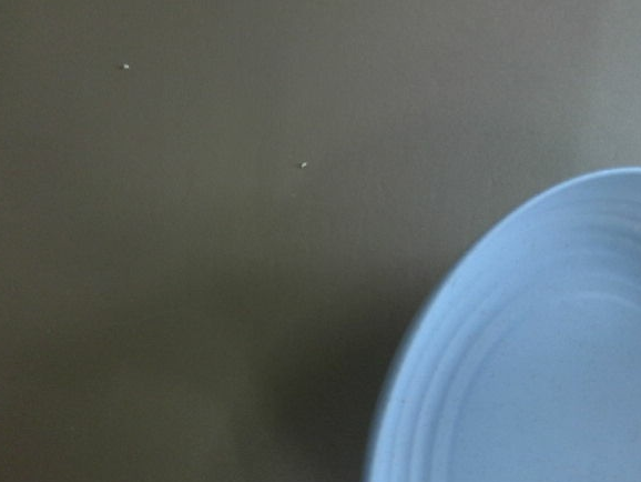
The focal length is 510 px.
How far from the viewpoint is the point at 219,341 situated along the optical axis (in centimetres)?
21.0

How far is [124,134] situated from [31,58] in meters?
0.043

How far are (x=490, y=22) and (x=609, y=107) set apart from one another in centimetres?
7.6

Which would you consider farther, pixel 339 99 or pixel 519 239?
pixel 339 99

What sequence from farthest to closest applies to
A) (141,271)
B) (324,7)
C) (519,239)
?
(324,7) → (141,271) → (519,239)

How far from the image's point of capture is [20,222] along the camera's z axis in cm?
19.4

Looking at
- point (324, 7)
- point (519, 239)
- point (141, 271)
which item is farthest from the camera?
point (324, 7)

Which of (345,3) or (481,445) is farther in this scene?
(345,3)

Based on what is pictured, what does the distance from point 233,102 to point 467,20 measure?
0.387ft

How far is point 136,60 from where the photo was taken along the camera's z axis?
20.6 cm

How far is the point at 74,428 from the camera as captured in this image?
19.5 cm

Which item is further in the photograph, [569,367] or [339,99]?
[339,99]

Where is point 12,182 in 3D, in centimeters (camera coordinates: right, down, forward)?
(-11.5, -2.2, 19.4)

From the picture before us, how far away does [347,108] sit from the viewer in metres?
0.227

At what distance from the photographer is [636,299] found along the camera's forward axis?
203mm

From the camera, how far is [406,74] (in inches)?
9.22

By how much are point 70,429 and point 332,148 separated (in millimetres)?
153

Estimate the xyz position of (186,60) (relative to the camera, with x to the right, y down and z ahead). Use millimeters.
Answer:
(-54, -73, 211)

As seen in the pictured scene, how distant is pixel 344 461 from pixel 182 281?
0.339 feet

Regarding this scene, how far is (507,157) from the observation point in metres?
0.245

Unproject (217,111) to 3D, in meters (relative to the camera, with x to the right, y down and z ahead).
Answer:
(-0.042, -0.053, 0.213)

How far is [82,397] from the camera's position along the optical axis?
0.196 m

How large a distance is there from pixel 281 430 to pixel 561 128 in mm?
194
